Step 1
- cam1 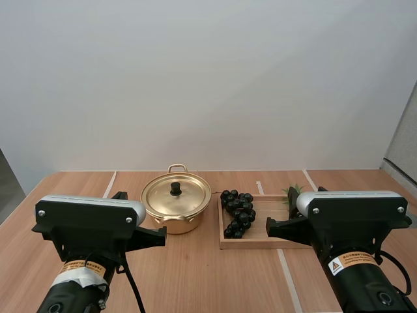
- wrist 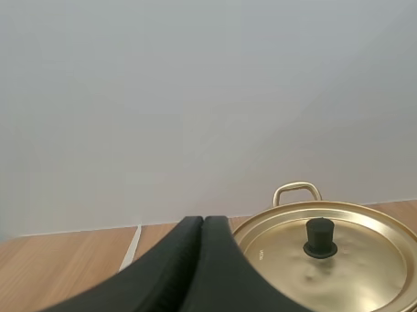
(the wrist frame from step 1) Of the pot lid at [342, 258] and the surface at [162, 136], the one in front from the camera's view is the pot lid at [342, 258].
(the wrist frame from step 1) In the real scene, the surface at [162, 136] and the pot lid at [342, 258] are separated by 289 millimetres, point to point.
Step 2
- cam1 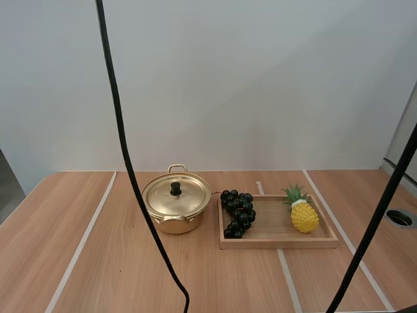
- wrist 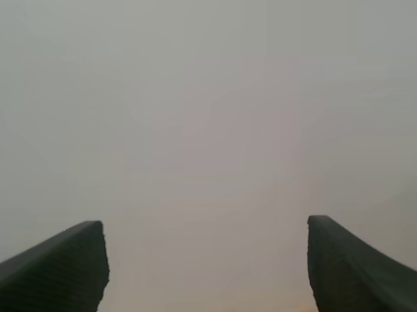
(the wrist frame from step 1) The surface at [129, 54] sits 450 millimetres from the camera.
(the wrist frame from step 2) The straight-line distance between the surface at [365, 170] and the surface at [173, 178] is 238 millimetres.
